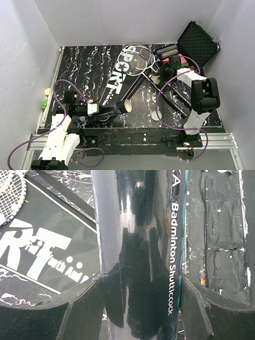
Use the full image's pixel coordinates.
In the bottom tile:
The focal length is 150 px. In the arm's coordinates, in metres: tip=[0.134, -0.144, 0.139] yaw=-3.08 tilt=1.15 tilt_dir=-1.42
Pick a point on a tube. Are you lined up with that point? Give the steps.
Tube: pixel (139, 223)
Going straight down, the gripper lands at: (142, 274)
Error right in the image: about 0.011 m
Error up in the image: about 0.019 m
Image right, in the arm's axes = (cos(yaw), sin(yaw)) = (cos(-3.08), sin(-3.08)) = (-0.998, -0.062)
Image up, in the arm's axes = (-sin(yaw), cos(yaw)) = (0.062, -0.998)
Move = error right * image right + error up * image up = 0.011 * (-0.998, -0.062) + 0.019 * (0.062, -0.998) = (-0.010, -0.020) m
Target = tip + move = (0.134, -0.144) + (-0.010, -0.020) = (0.124, -0.164) m
Length of the move = sqrt((-0.010)^2 + (-0.020)^2) = 0.022 m
Lined up (within 0.02 m)? 0.022 >= 0.02, so no
